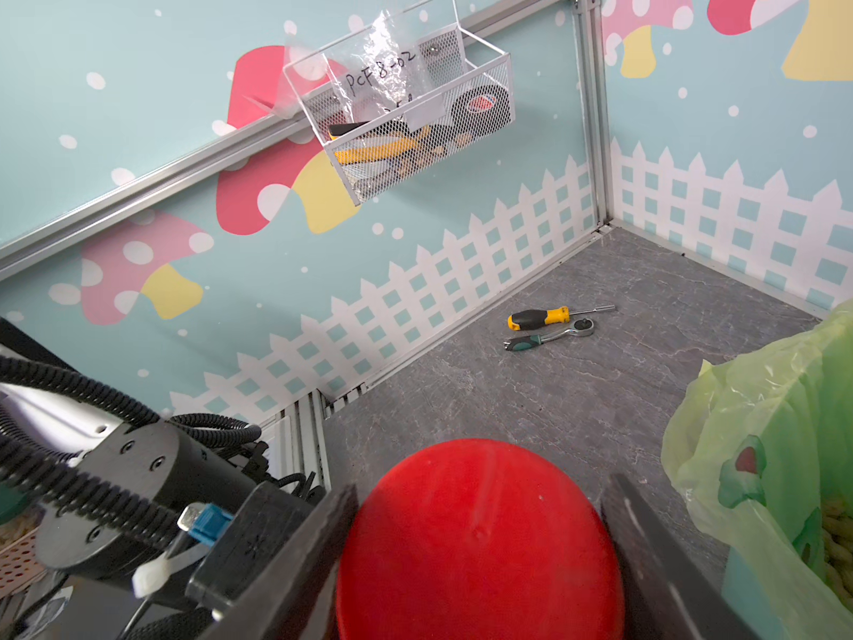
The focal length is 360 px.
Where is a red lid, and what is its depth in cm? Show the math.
Location: (480, 550)
Edge pixels: (348, 539), (610, 539)
Size in pixels = 610 − 348 = 262 px
Physical size ≈ 5.3 cm
Depth = focal length × physical size / size in pixels = 360 × 5.3 / 262 = 7.3 cm
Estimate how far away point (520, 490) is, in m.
0.08
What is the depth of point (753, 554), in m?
0.17
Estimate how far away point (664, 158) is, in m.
0.64
